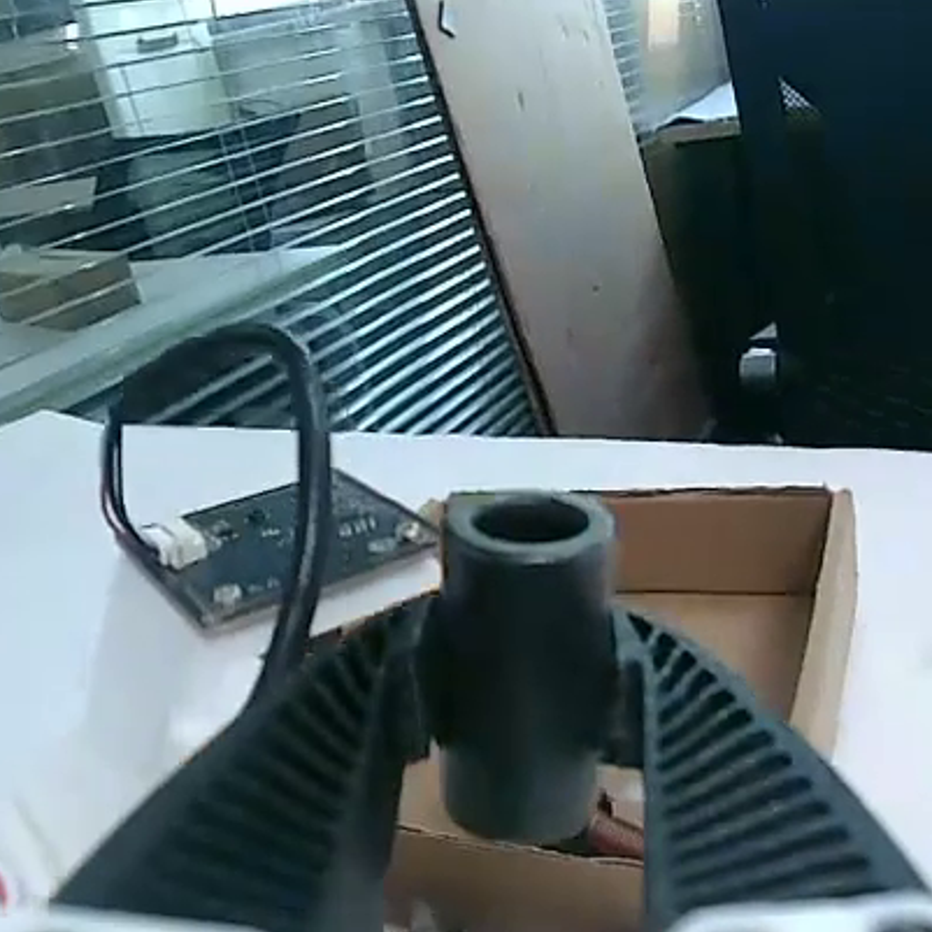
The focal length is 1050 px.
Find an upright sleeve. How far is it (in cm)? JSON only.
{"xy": [526, 572], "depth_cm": 11.0}
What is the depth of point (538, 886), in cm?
24.3
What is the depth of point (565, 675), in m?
0.116
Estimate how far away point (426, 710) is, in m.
0.119
